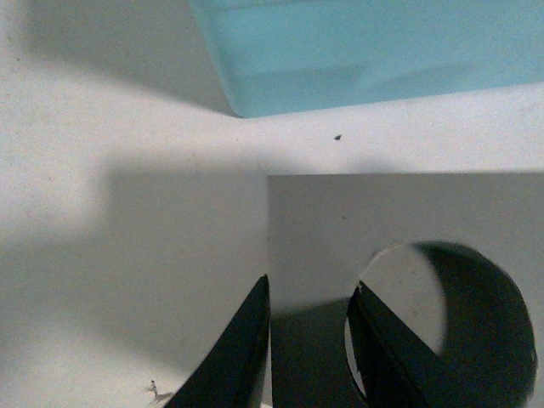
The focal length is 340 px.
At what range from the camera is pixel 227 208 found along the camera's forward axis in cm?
17.8

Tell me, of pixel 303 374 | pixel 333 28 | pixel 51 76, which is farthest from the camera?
pixel 51 76

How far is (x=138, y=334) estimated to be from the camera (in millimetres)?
165

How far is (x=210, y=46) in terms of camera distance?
122mm

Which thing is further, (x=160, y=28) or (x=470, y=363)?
(x=160, y=28)

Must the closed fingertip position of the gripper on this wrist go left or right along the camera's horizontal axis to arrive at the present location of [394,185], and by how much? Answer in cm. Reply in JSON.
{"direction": "right", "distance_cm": 2.6}

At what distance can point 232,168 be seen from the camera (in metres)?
0.182

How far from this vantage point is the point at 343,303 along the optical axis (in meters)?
0.090

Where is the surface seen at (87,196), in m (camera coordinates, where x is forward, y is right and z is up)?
(0.177, -0.096, 0.006)

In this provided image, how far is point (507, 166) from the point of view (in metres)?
0.185

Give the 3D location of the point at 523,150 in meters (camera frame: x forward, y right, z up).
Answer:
(0.187, 0.140, 0.033)

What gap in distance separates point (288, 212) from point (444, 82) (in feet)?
0.439

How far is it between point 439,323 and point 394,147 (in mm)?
106

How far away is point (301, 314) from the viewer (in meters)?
0.089

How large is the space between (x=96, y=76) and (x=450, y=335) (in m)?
0.211

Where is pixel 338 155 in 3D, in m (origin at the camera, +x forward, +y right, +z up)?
(0.185, 0.036, 0.029)

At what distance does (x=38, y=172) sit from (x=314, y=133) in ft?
0.489

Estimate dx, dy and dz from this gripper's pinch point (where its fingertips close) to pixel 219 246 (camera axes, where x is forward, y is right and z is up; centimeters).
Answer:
(7.2, -3.5, 0.2)

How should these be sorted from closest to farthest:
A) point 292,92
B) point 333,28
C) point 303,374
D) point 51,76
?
point 303,374, point 333,28, point 292,92, point 51,76

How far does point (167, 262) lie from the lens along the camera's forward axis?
0.564 feet

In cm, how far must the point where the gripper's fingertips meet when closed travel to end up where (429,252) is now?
4.3

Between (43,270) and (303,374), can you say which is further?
(43,270)

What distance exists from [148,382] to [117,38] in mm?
187

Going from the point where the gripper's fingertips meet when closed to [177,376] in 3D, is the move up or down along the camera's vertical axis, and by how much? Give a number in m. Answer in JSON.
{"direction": "down", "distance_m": 0.059}

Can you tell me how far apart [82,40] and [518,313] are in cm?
24.1

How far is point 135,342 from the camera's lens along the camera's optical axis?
164mm
